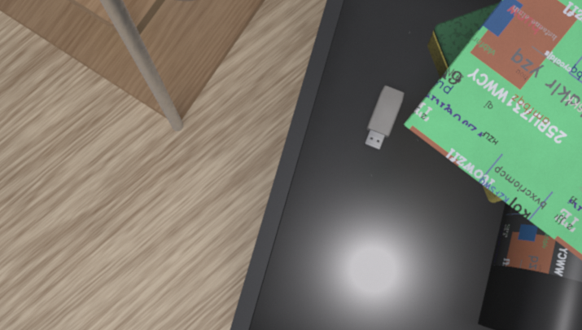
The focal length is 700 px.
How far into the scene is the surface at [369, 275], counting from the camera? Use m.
0.518 meters

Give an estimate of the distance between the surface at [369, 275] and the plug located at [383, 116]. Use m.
0.119 meters

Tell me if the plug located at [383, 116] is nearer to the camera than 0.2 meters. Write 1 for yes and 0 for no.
0

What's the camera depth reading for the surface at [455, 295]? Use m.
0.518 meters

